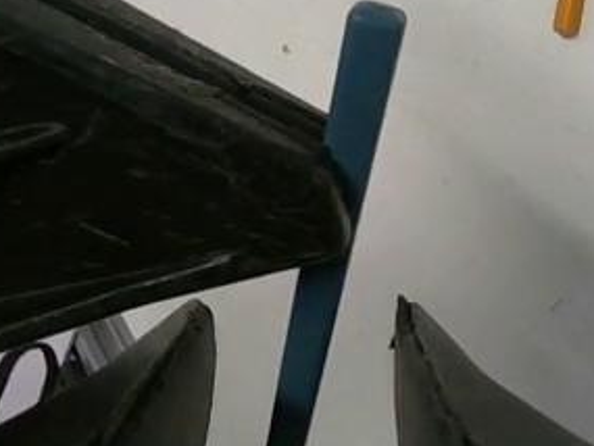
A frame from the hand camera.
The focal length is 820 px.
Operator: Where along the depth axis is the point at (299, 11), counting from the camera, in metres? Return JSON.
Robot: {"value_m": 0.398}
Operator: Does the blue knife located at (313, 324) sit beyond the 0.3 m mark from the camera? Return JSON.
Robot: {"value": false}
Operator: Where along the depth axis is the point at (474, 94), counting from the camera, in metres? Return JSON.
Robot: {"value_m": 0.304}
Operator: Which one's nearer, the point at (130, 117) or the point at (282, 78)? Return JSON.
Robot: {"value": "point at (130, 117)"}
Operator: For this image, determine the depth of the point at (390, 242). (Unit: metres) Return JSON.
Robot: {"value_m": 0.334}
